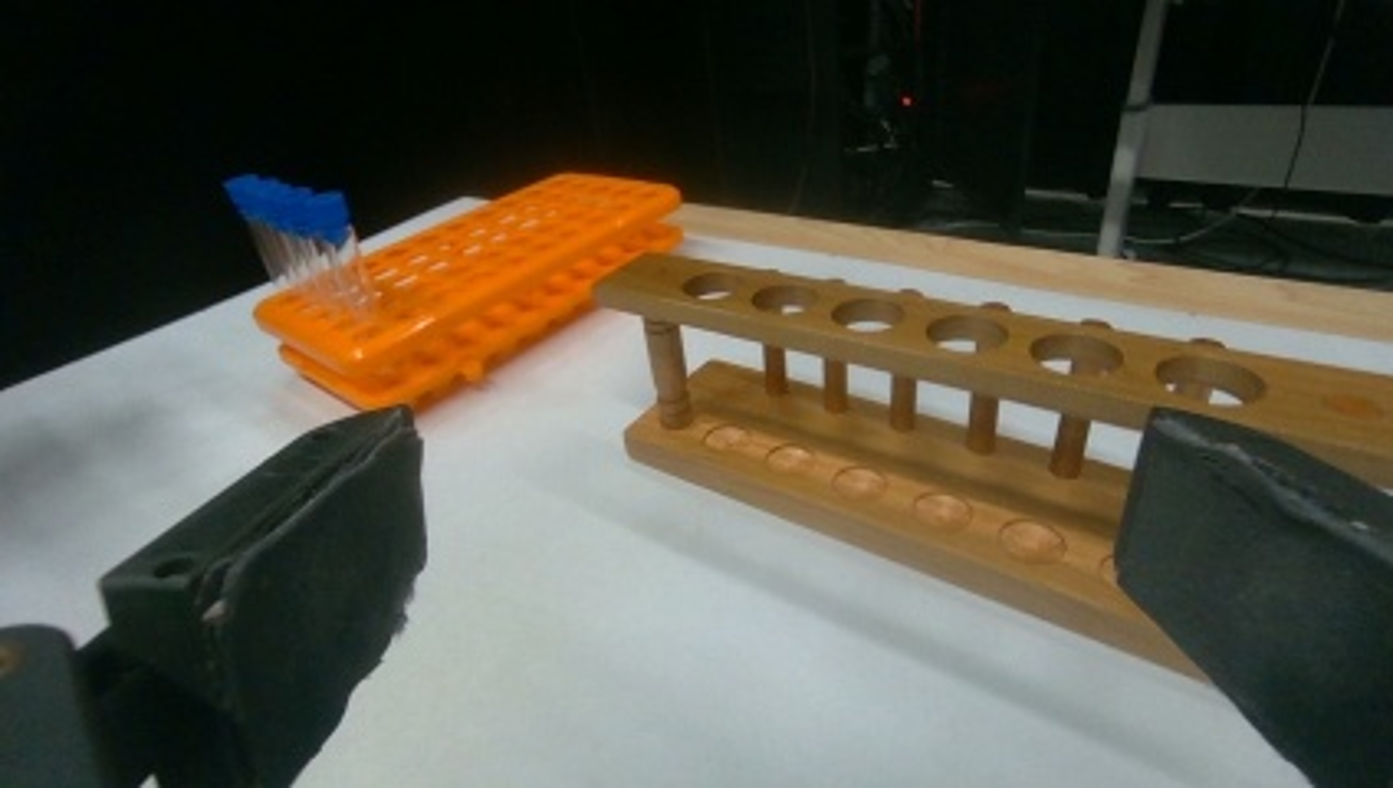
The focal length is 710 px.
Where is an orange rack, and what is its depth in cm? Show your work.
Position in the image: (481, 284)
Endpoints: (300, 370), (669, 212)
Size in the image = sqrt((669 - 300)**2 + (370 - 212)**2) = 401 px
Real size ~ 23.5 cm
Distance from the camera = focal length * real size / size in the image = 710 * 23.5 / 401 = 41.6 cm
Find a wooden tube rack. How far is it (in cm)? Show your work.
Position in the image: (983, 507)
Endpoints: (954, 578), (1008, 314)
Size in the image = sqrt((1008 - 954)**2 + (578 - 314)**2) = 269 px
Real size ~ 8.7 cm
Distance from the camera = focal length * real size / size in the image = 710 * 8.7 / 269 = 23.0 cm
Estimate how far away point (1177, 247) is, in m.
1.684
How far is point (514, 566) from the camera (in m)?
0.272
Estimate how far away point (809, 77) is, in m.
1.456
